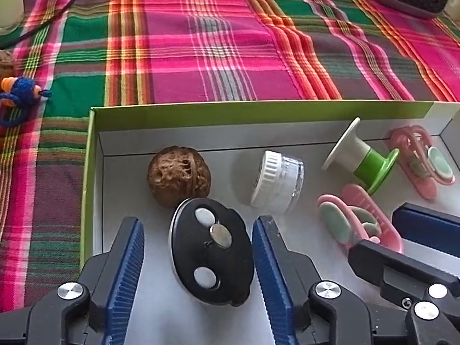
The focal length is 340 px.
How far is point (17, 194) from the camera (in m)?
0.15
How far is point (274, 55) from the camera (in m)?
0.24
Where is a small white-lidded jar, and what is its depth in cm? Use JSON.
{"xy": [277, 180], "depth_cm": 14.2}
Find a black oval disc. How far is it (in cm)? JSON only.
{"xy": [211, 256], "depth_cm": 12.1}
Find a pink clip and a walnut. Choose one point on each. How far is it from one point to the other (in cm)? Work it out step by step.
Pink clip: pixel (356, 223), depth ≈ 13.9 cm
Walnut: pixel (179, 177), depth ≈ 14.0 cm
Difference across the image ≈ 8.3 cm
Depth difference = 14.0 − 13.9 = 0.1 cm
Straight-line distance = √(difference across the image² + depth difference²) = √(8.3² + 0.1²) = 8.3 cm
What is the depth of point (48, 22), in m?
0.25
